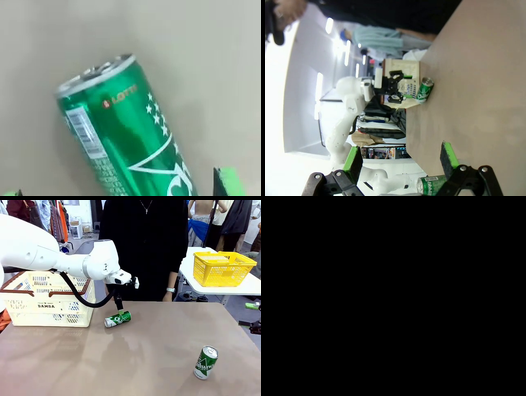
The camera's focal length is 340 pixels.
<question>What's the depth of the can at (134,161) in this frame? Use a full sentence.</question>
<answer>Along the camera's viewing axis, the can at (134,161) is 174 millimeters out.</answer>
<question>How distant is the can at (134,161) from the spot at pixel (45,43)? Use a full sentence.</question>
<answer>The distance of the spot at pixel (45,43) from the can at (134,161) is about 92 millimeters.</answer>
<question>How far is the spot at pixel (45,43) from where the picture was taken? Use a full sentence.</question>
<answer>The picture puts the spot at pixel (45,43) at a depth of 207 millimeters.</answer>
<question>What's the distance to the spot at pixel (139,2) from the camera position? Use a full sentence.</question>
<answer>From the look of it, the spot at pixel (139,2) is 208 millimeters from the camera.</answer>
